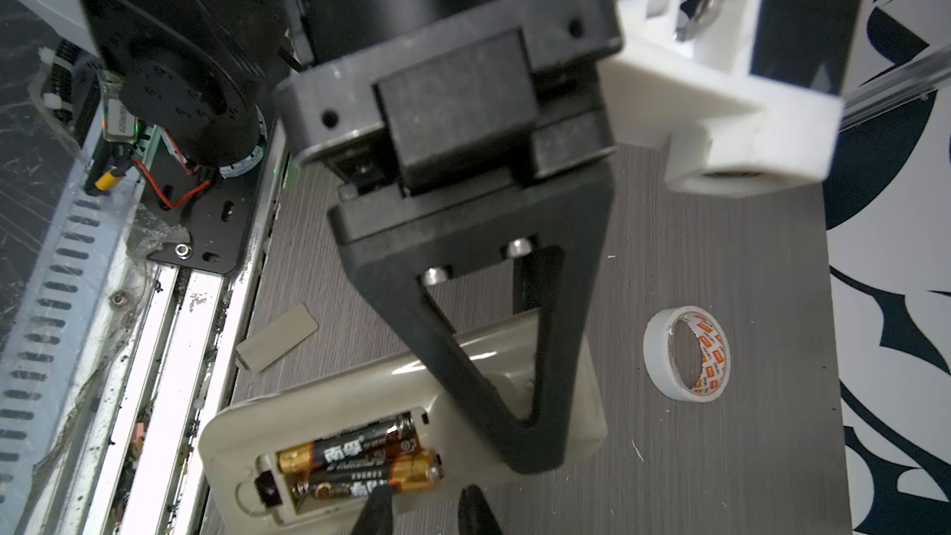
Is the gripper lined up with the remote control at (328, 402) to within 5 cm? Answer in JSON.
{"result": true}
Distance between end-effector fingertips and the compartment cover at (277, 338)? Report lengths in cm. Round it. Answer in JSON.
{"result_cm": 22}
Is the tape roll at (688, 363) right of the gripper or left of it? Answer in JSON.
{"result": "right"}
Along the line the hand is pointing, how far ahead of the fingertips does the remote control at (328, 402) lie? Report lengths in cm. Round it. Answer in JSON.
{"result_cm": 3}
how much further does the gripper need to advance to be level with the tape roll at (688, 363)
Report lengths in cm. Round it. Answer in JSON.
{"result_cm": 26}
